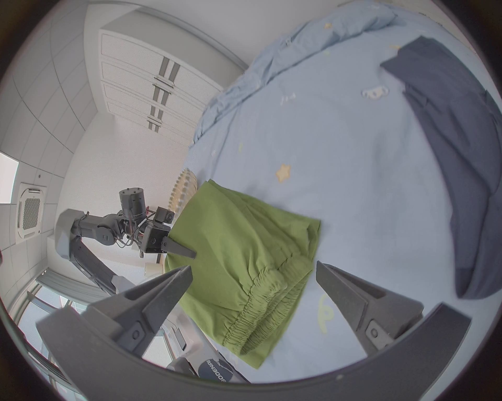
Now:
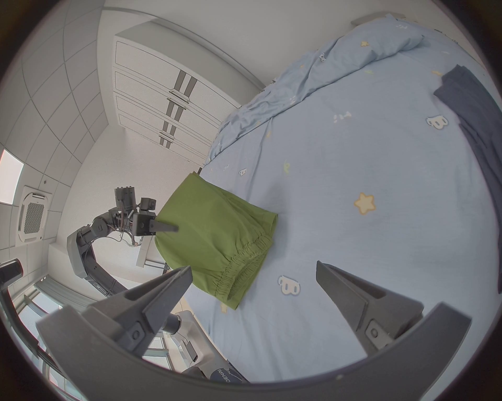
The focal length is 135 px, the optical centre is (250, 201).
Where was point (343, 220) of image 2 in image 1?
[265, 187]
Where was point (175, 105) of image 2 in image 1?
[160, 90]
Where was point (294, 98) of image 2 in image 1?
[260, 82]
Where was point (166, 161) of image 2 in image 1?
[155, 145]
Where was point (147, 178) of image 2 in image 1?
[138, 163]
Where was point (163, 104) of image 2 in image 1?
[150, 90]
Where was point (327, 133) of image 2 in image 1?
[273, 114]
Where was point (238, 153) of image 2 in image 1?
[213, 135]
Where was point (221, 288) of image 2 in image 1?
moved
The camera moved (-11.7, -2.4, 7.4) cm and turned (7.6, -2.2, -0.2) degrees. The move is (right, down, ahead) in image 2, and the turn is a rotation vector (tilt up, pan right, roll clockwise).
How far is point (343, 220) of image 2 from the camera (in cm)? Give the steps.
Match in image 1: (265, 187)
Lens distortion: too large to triangulate
Depth ≈ 20.3 cm
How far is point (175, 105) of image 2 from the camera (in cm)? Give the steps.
Match in image 1: (160, 90)
Lens distortion: too large to triangulate
Depth ≈ 116.8 cm
